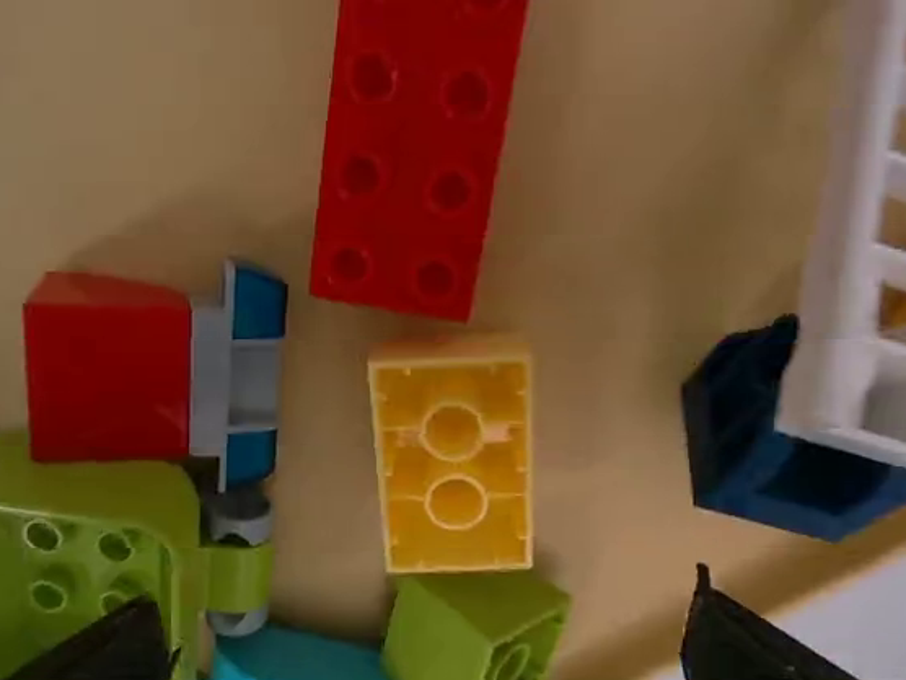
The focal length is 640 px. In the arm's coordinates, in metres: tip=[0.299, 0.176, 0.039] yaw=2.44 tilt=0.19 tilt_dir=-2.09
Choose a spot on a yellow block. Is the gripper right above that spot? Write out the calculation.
Yellow block: pixel (455, 516)
Spot straight below the gripper: (432, 507)
Error right in the image ~ 0.005 m
Error up in the image ~ -0.003 m
Image right, in the arm's axes = (cos(yaw), sin(yaw)) = (cos(2.44), sin(2.44)) = (-0.764, 0.645)
Image up, in the arm's axes = (-sin(yaw), cos(yaw)) = (-0.645, -0.764)
Move = error right * image right + error up * image up = 0.005 * (-0.764, 0.645) + (-0.003) * (-0.645, -0.764) = (-0.002, 0.006) m
Target = tip + move = (0.299, 0.176) + (-0.002, 0.006) = (0.297, 0.182) m
Distance to move = sqrt((-0.002)**2 + 0.006**2) = 0.006 m
Lined up (within 0.02 m)? 0.006 < 0.02, so yes
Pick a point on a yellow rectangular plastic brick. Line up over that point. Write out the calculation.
Yellow rectangular plastic brick: pixel (455, 465)
Spot straight below the gripper: (432, 507)
Error right in the image ~ 0.004 m
Error up in the image ~ 0.009 m
Image right, in the arm's axes = (cos(yaw), sin(yaw)) = (cos(2.44), sin(2.44)) = (-0.764, 0.645)
Image up, in the arm's axes = (-sin(yaw), cos(yaw)) = (-0.645, -0.764)
Move = error right * image right + error up * image up = 0.004 * (-0.764, 0.645) + 0.009 * (-0.645, -0.764) = (-0.009, -0.004) m
Target = tip + move = (0.299, 0.176) + (-0.009, -0.004) = (0.290, 0.172) m
Distance to move = sqrt((-0.009)**2 + (-0.004)**2) = 0.010 m
Lined up already (within 0.02 m)? 0.010 < 0.02, so yes
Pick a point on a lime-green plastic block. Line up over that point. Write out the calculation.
Lime-green plastic block: pixel (452, 651)
Spot straight below the gripper: (432, 507)
Error right in the image ~ 0.004 m
Error up in the image ~ -0.034 m
Image right, in the arm's axes = (cos(yaw), sin(yaw)) = (cos(2.44), sin(2.44)) = (-0.764, 0.645)
Image up, in the arm's axes = (-sin(yaw), cos(yaw)) = (-0.645, -0.764)
Move = error right * image right + error up * image up = 0.004 * (-0.764, 0.645) + (-0.034) * (-0.645, -0.764) = (0.019, 0.029) m
Target = tip + move = (0.299, 0.176) + (0.019, 0.029) = (0.318, 0.205) m
Distance to move = sqrt(0.019**2 + 0.029**2) = 0.035 m
Lined up already (within 0.02 m)? 0.035 >= 0.02, so no
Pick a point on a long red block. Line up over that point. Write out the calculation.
Long red block: pixel (413, 180)
Spot straight below the gripper: (432, 507)
Error right in the image ~ -0.004 m
Error up in the image ~ 0.065 m
Image right, in the arm's axes = (cos(yaw), sin(yaw)) = (cos(2.44), sin(2.44)) = (-0.764, 0.645)
Image up, in the arm's axes = (-sin(yaw), cos(yaw)) = (-0.645, -0.764)
Move = error right * image right + error up * image up = -0.004 * (-0.764, 0.645) + 0.065 * (-0.645, -0.764) = (-0.039, -0.052) m
Target = tip + move = (0.299, 0.176) + (-0.039, -0.052) = (0.260, 0.124) m
Distance to move = sqrt((-0.039)**2 + (-0.052)**2) = 0.065 m
Lined up already (within 0.02 m)? 0.065 >= 0.02, so no
